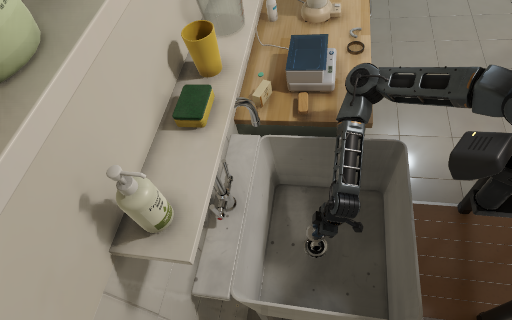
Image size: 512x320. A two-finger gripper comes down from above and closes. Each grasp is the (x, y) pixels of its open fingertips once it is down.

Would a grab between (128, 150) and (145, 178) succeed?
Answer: No

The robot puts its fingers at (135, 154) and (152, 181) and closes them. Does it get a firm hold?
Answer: No

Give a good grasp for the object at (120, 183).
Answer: [[112, 197], [131, 166]]

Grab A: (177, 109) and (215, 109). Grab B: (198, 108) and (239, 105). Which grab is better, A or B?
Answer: A

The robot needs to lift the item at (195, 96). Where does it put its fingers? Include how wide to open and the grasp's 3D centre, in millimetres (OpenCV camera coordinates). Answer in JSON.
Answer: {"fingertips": [[172, 122], [211, 121]], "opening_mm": 86, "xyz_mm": [-134, -79, 697]}

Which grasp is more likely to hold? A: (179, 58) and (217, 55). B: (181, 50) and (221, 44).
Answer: B

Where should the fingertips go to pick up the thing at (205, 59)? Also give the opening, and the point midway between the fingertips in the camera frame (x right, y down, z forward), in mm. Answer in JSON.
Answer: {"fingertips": [[182, 43], [222, 39]], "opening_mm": 90, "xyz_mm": [-118, -257, 730]}

